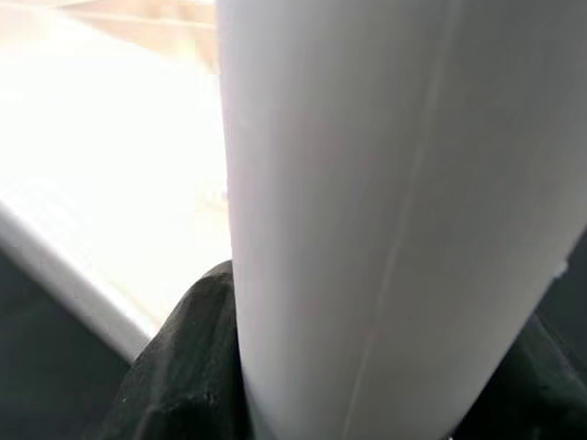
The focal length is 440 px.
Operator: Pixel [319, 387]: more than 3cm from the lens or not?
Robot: Yep
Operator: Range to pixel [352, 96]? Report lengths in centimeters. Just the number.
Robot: 4.4
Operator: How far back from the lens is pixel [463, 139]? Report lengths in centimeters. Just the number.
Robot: 4.4
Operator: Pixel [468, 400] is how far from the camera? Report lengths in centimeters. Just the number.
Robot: 6.0
